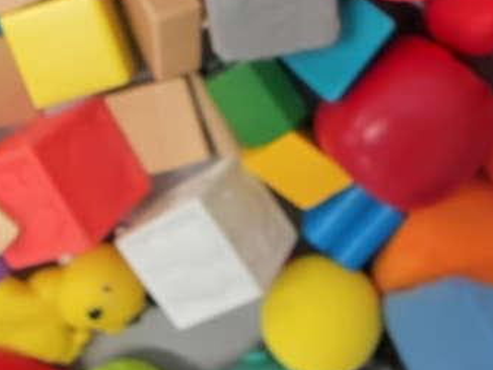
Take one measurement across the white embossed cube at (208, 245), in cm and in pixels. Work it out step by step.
Actual span ≈ 7.5 cm
Opposite edges: (148, 288), (274, 200)
Span in the image = √((274 - 148)² + (288 - 200)²) = 154 px
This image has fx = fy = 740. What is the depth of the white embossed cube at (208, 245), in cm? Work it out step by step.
Distance = focal length × actual span / span in the image = 740 × 7.5 / 154 = 36.0 cm
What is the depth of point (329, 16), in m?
0.299
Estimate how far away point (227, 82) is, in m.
0.348
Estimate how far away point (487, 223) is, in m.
0.362
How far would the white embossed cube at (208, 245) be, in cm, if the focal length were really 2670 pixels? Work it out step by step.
Distance = focal length × actual span / span in the image = 2670 × 7.5 / 154 = 130.0 cm
